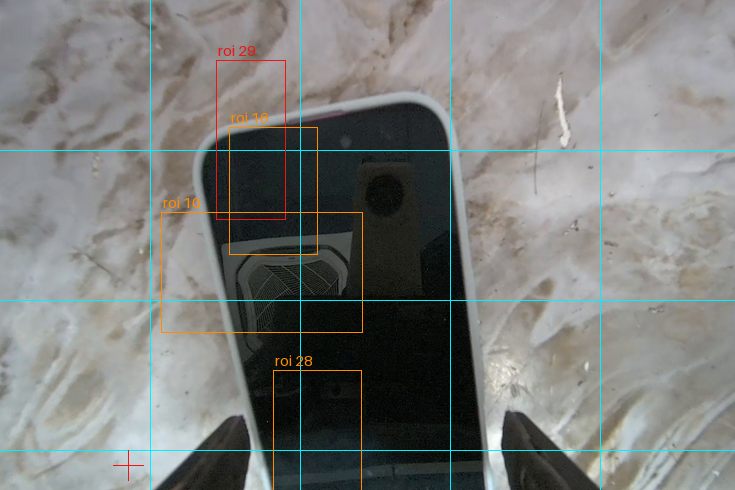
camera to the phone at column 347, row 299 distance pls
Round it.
10 centimeters.

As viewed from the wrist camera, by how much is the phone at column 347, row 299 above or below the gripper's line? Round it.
Up: 3 centimeters.

